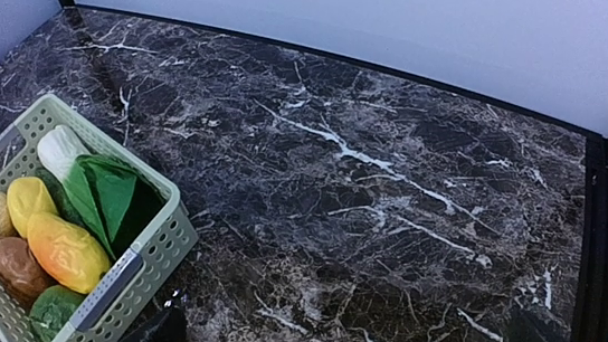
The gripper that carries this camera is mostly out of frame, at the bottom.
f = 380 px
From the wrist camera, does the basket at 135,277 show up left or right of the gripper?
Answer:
Left
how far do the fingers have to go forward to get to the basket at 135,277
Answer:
0.129 metres
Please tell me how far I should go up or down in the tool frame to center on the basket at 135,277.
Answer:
Down: 0.126 metres
